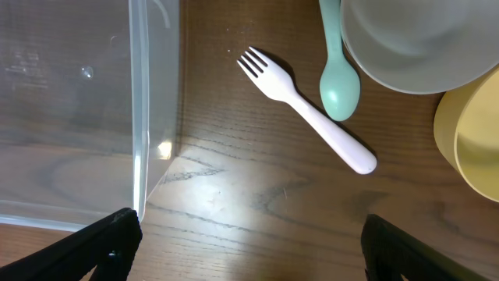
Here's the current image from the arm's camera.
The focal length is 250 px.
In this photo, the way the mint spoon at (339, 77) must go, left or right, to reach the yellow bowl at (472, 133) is right.
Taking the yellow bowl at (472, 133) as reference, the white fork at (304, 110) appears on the left side in the photo.
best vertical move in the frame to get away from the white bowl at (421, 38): down
